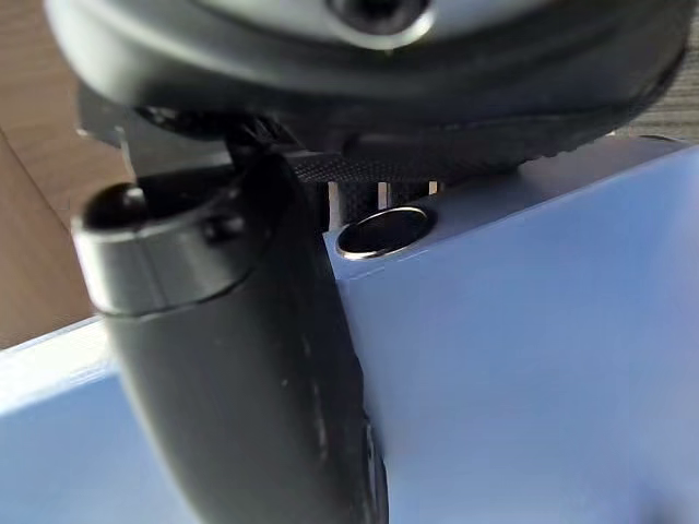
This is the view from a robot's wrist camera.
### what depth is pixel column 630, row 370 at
Maybe 3.6 inches.

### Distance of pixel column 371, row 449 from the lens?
3.2 inches from the camera.

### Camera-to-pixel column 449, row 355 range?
3.1 inches from the camera.

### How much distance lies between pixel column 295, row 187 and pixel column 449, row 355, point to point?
~2.1 inches

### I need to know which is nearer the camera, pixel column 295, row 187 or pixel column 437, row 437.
Pixel column 295, row 187 is the nearer one.

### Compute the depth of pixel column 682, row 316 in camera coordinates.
It's roughly 3.4 inches from the lens.

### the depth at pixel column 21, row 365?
Looks like 3.7 inches.

